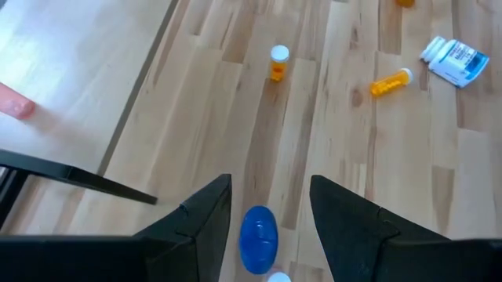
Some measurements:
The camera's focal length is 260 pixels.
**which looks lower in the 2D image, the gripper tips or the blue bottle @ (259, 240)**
the blue bottle @ (259, 240)

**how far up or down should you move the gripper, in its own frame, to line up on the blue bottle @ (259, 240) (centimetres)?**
12.9 centimetres down

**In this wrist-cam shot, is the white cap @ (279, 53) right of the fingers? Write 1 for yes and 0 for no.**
1

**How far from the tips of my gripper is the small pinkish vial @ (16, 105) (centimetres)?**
27.3 centimetres

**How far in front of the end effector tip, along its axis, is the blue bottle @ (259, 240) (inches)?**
4.6 inches

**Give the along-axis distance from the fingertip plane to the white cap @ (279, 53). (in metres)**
0.297 metres

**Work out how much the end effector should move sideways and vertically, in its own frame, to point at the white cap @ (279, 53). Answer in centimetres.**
2.8 centimetres right, 5.2 centimetres up

